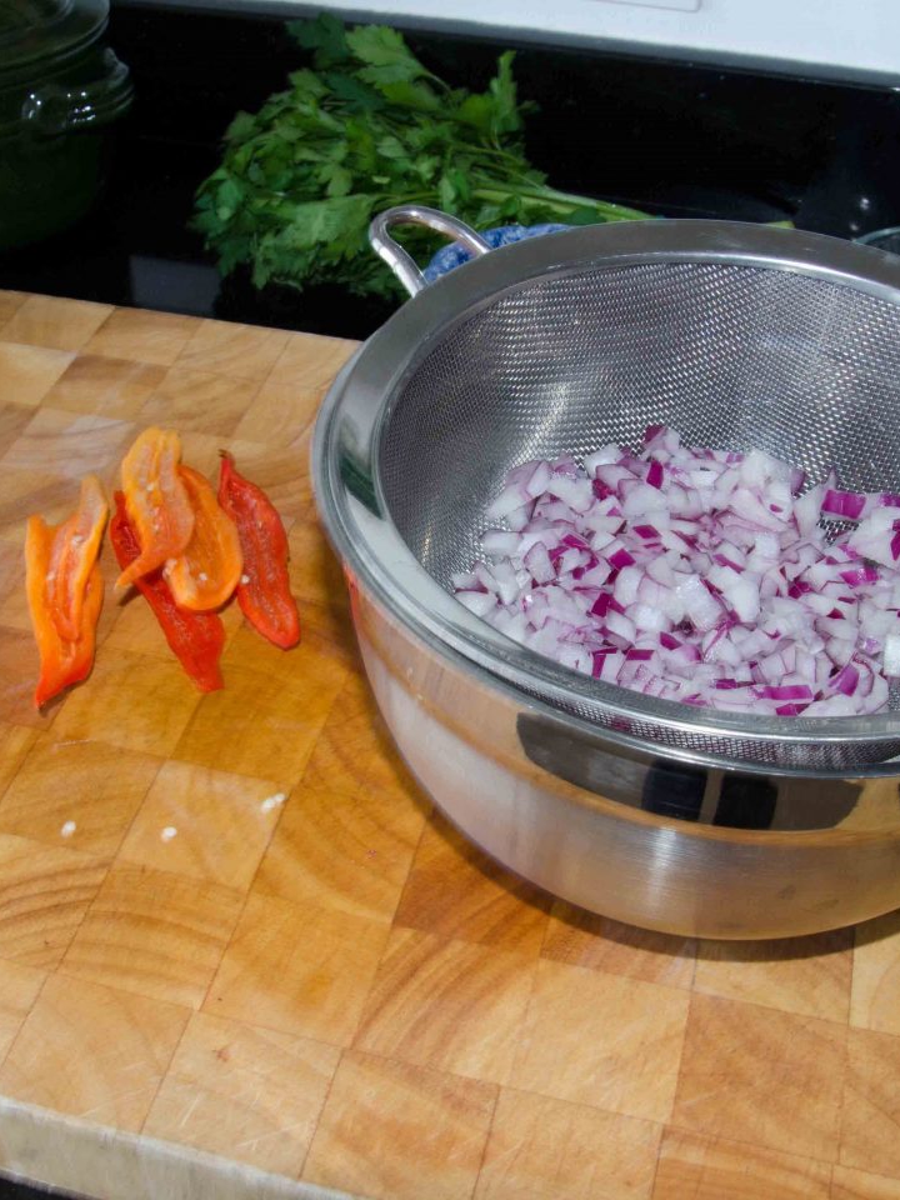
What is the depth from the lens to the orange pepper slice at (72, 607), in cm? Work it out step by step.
Edges: (88, 477), (74, 686)
True span across the view: about 7.2 cm
Apparent span = sqrt((88 - 74)^2 + (686 - 477)^2) = 209 px
Focal length: about 1580 px
Depth = focal length * true span / apparent span = 1580 * 7.2 / 209 = 54.4 cm
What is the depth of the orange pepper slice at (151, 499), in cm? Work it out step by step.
Edges: (153, 427), (152, 573)
True span across the view: about 5.2 cm
Apparent span = sqrt((153 - 152)^2 + (573 - 427)^2) = 146 px
Depth = focal length * true span / apparent span = 1580 * 5.2 / 146 = 56.3 cm
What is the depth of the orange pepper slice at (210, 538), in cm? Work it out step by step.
Edges: (203, 475), (184, 609)
True span across the view: about 4.7 cm
Apparent span = sqrt((203 - 184)^2 + (609 - 475)^2) = 135 px
Depth = focal length * true span / apparent span = 1580 * 4.7 / 135 = 55.0 cm
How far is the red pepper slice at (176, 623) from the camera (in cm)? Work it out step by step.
Edges: (113, 502), (222, 678)
True span across the view: about 7.1 cm
Apparent span = sqrt((222 - 113)^2 + (678 - 502)^2) = 207 px
Depth = focal length * true span / apparent span = 1580 * 7.1 / 207 = 54.2 cm
